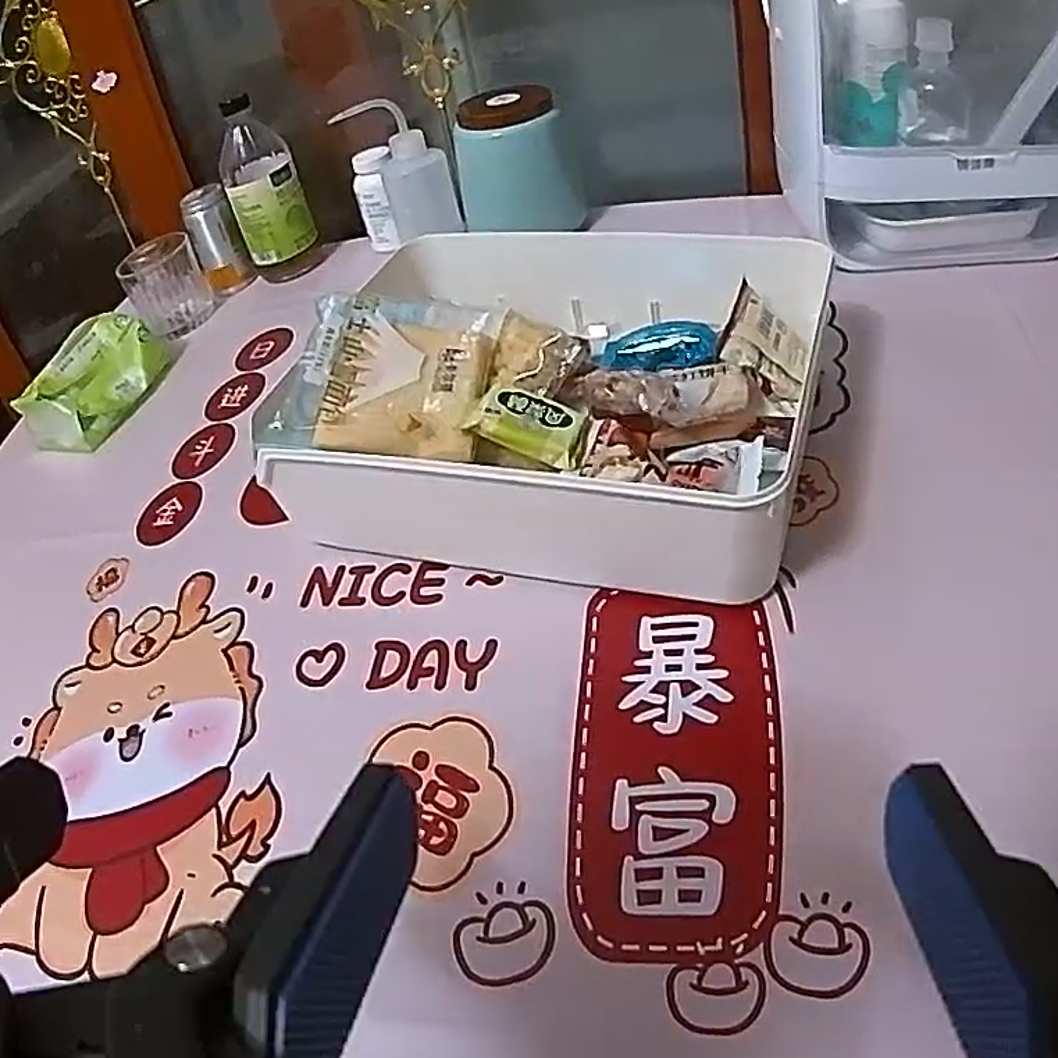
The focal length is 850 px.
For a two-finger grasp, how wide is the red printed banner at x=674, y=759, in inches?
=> Approximately 3.6 inches.
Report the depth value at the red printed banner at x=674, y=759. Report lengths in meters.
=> Approximately 0.374 meters.
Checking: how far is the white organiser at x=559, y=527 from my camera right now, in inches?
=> Approximately 16.1 inches.
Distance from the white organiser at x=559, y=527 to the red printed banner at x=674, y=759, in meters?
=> Approximately 0.123 meters.
